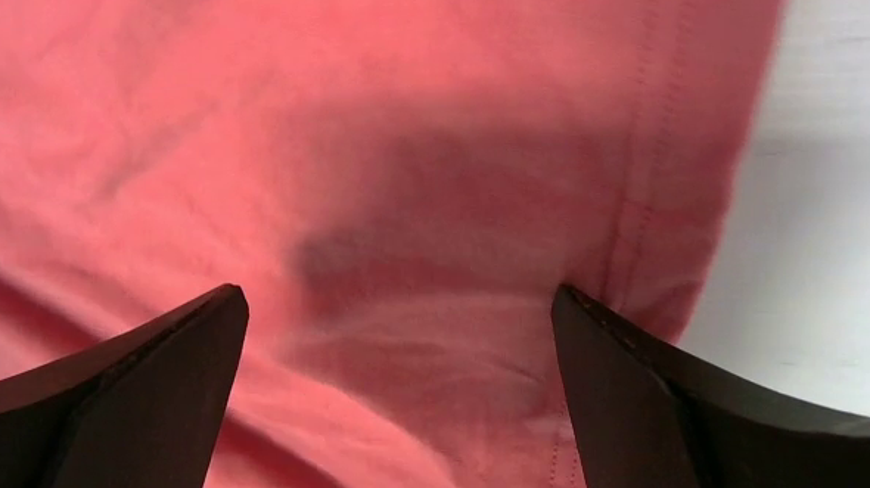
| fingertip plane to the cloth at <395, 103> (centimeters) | 2.8 |
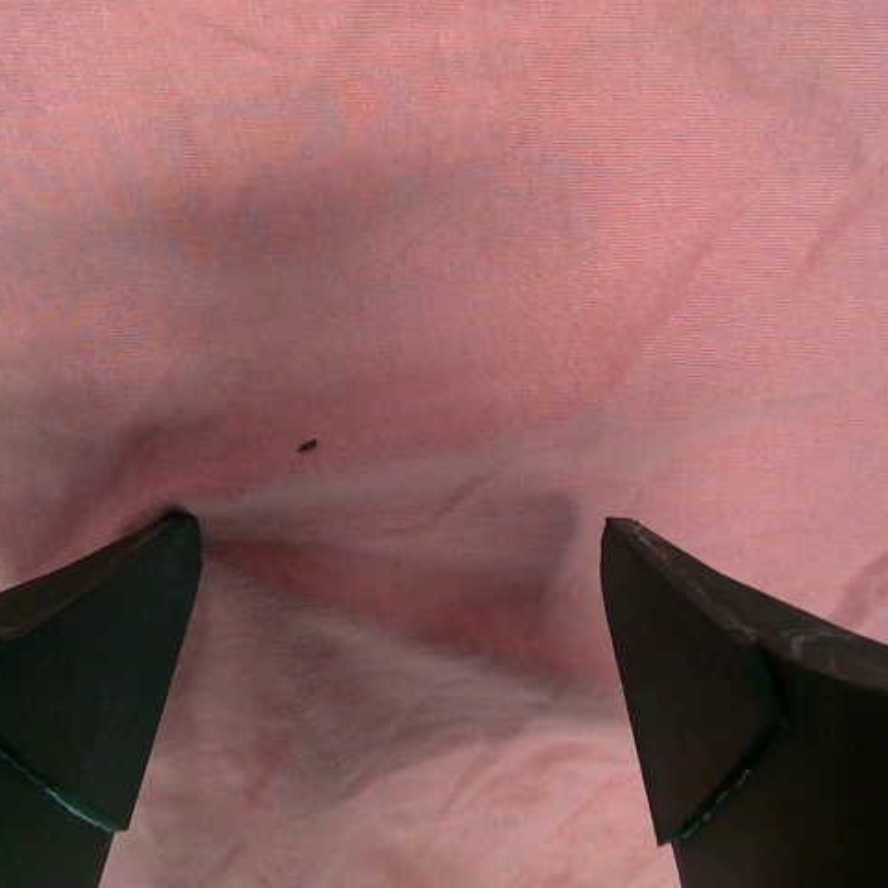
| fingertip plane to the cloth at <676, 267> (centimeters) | 4.6 |
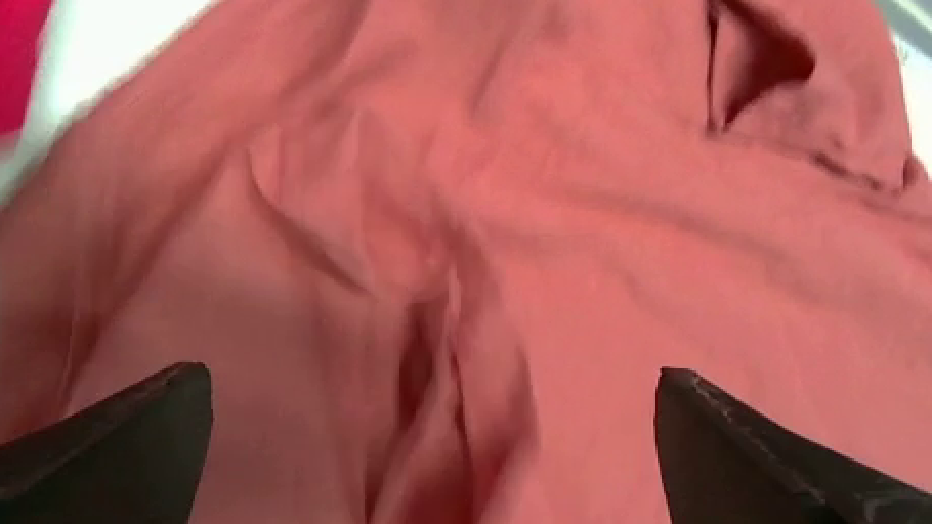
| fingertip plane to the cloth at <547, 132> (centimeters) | 12.5 |
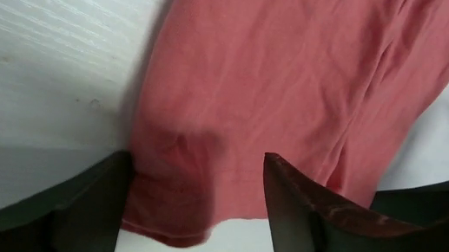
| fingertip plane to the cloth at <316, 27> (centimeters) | 5.9 |
